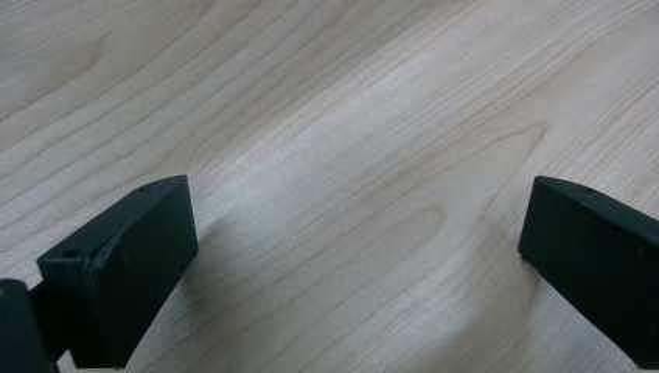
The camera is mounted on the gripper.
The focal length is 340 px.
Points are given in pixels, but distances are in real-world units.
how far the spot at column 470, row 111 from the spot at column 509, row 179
The Euclidean distance from the spot at column 470, row 111 to the spot at column 509, row 179 measures 1.5 in.
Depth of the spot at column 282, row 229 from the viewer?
The distance from the camera to the spot at column 282, row 229 is 5.4 in.
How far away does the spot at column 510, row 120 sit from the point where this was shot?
From the lens, the spot at column 510, row 120 is about 6.2 in away.
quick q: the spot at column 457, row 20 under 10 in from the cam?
yes
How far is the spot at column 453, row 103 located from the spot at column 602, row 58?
Taking depth into account, the spot at column 453, row 103 and the spot at column 602, row 58 are 3.4 in apart.
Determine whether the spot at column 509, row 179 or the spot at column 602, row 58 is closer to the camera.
Checking the spot at column 509, row 179 against the spot at column 602, row 58, the one with less depth is the spot at column 509, row 179.
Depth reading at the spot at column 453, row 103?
The z-distance from the camera to the spot at column 453, row 103 is 6.4 in.
